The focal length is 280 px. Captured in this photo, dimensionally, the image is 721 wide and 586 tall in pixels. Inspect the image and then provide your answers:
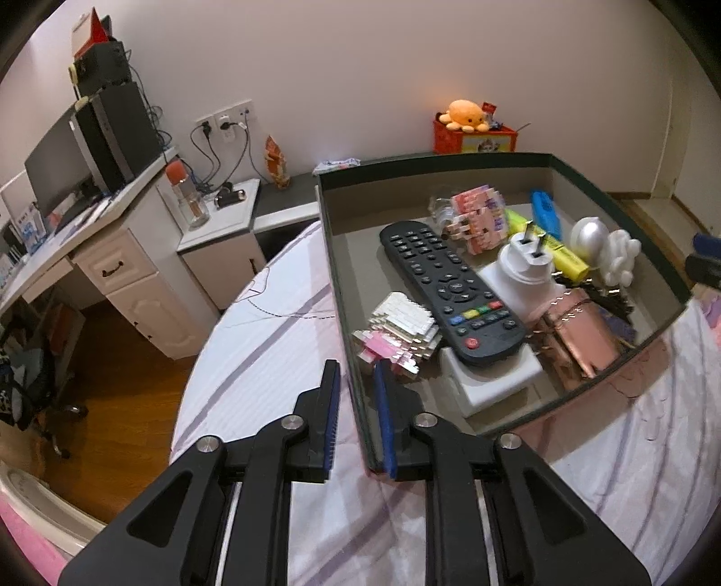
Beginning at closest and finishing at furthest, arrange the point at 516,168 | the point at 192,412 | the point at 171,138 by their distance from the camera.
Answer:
1. the point at 192,412
2. the point at 516,168
3. the point at 171,138

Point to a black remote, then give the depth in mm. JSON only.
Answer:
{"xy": [450, 283], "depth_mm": 164}

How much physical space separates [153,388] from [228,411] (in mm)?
1218

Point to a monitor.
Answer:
(54,162)

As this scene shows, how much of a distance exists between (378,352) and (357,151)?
1150 mm

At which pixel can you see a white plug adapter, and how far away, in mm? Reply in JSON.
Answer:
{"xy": [522, 266], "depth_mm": 142}

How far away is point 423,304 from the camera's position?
0.557ft

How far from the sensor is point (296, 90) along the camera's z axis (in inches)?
33.20

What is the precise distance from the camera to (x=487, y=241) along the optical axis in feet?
0.658

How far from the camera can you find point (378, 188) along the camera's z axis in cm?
24.8

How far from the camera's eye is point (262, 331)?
20.1cm

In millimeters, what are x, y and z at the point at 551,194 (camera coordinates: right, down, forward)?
(241, -125, 259)

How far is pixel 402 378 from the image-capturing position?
6.22 inches

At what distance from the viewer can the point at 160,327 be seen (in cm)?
87.8

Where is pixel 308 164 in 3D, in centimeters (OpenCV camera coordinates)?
(-19.6, -56.9, 109.6)

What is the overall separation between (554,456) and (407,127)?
1.247 m

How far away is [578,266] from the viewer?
0.538 feet

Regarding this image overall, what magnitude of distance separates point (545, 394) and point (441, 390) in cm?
7.1

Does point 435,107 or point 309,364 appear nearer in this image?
point 309,364
